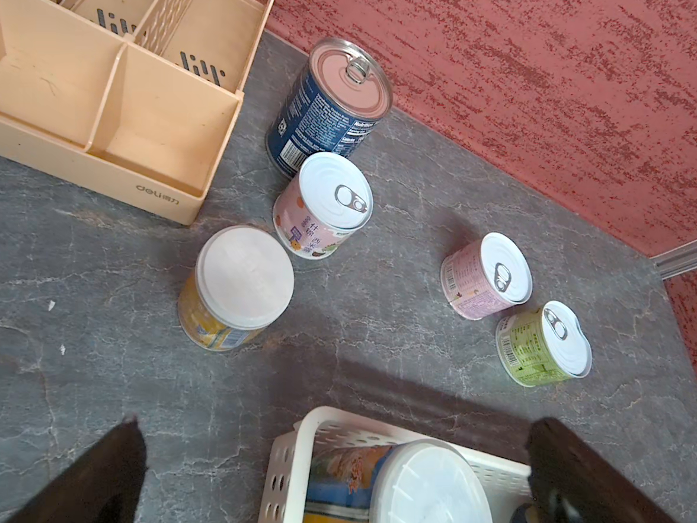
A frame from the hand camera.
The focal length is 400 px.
fingertips to the basket near 330,427 along approach axis	9.6 centimeters
axial distance tip to the blue can near 338,104	27.4 centimeters
the blue can near 338,104 alignment move from the gripper's centerline	right by 0.2 centimeters; up by 1.4 centimeters
